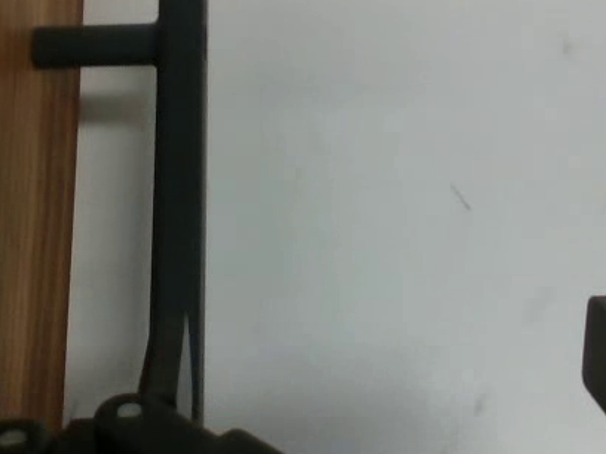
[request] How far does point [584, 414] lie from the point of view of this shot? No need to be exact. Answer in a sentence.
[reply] From where the picture was taken, point [584, 414] is about 30 centimeters away.
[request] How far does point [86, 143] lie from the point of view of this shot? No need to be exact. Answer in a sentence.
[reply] From where the picture was taken, point [86, 143] is about 34 centimeters away.
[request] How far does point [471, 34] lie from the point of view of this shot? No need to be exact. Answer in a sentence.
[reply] From where the picture was taken, point [471, 34] is about 34 centimeters away.
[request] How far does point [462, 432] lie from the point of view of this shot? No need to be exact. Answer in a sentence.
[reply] From where the picture was taken, point [462, 432] is about 30 centimeters away.
